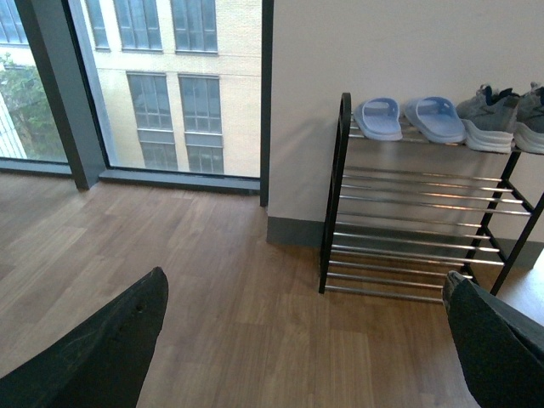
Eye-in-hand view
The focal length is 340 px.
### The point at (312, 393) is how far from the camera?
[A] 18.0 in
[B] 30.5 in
B

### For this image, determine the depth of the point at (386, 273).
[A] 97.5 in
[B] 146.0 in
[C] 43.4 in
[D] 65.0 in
C

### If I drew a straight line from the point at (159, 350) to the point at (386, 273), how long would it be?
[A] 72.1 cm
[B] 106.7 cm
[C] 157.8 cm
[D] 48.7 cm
A

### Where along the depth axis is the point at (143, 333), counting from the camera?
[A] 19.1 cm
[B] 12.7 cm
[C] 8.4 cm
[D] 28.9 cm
C

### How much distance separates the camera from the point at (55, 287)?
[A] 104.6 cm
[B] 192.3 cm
A

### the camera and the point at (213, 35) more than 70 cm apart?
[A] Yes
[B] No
A

